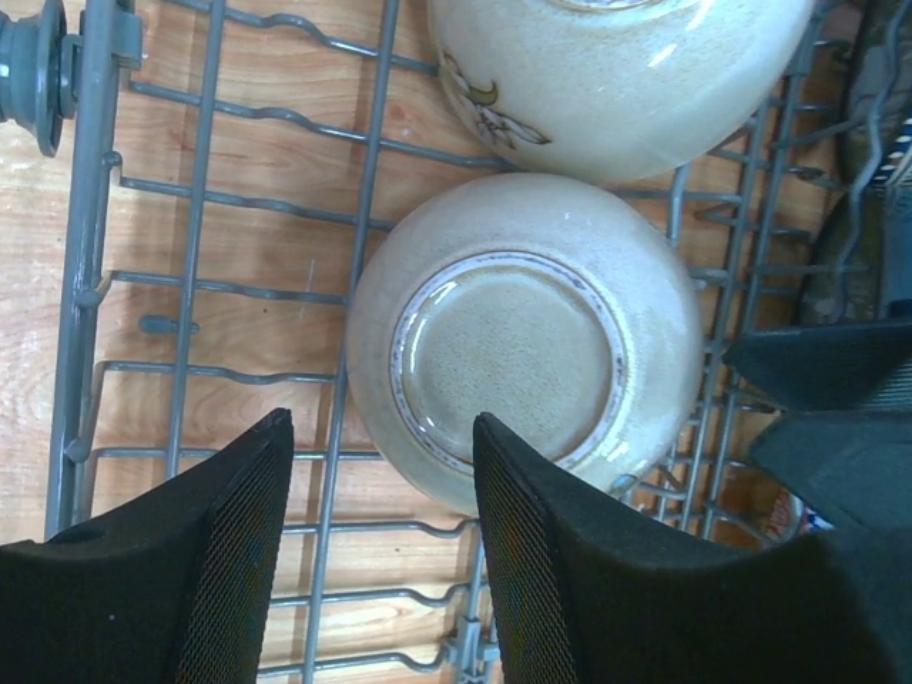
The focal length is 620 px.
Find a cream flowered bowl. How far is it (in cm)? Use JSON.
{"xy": [525, 319], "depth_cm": 15.4}
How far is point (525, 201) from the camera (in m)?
0.165
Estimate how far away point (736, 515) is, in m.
0.315
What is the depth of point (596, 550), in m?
0.068
